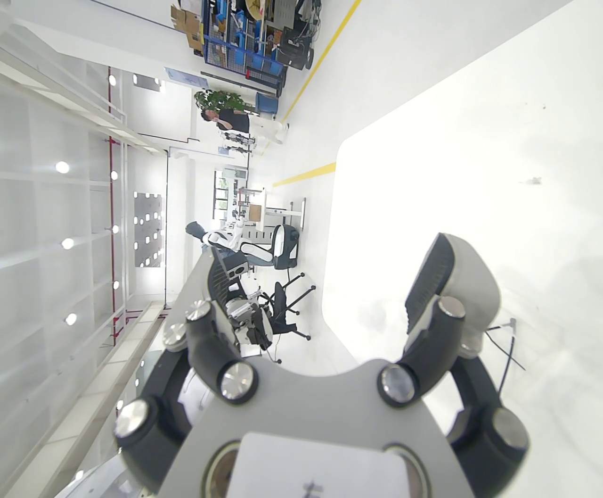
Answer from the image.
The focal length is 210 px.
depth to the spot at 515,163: 0.24 m
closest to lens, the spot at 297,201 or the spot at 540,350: the spot at 540,350
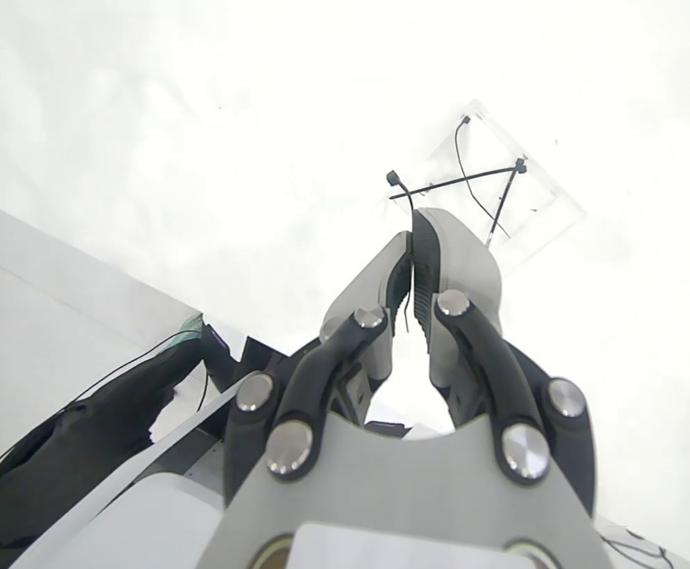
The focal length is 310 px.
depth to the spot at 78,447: 0.76 m
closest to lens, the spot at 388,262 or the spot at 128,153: the spot at 388,262
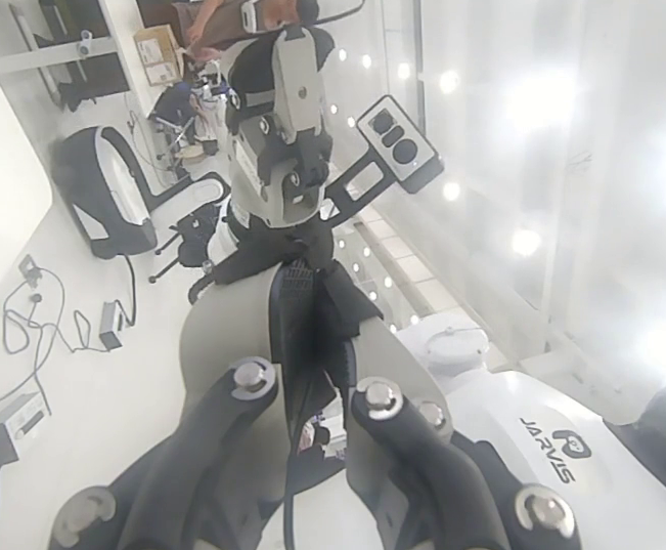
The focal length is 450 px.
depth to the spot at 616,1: 3.70 m
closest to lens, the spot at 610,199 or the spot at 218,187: the spot at 218,187
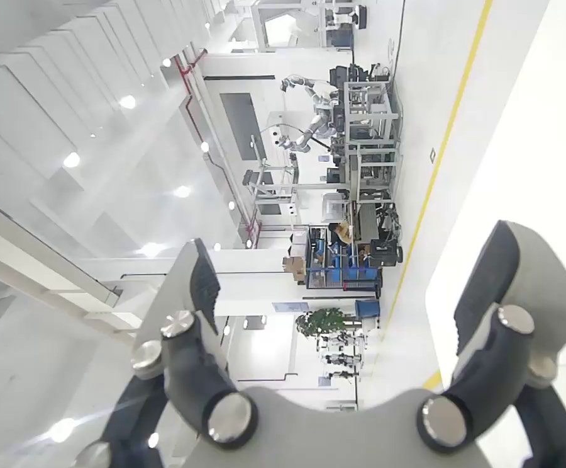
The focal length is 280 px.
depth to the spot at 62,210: 4.03 m
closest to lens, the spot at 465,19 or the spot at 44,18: the spot at 465,19
